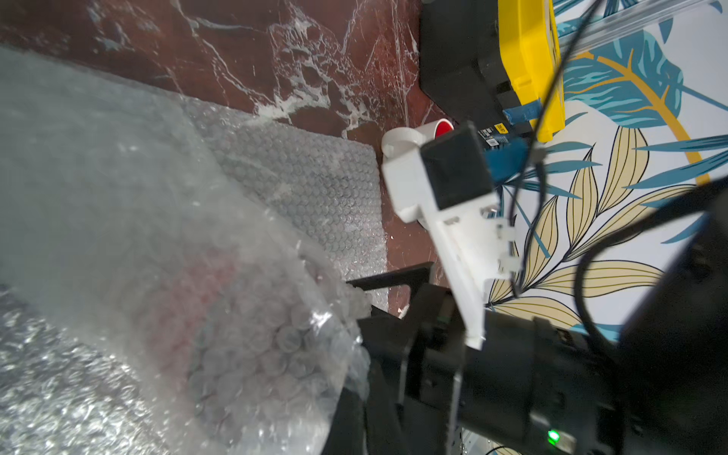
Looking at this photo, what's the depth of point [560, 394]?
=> 0.104 m
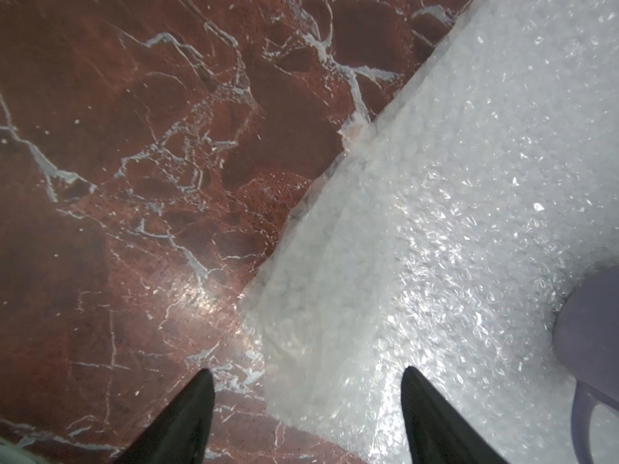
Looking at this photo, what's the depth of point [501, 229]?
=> 0.162 m
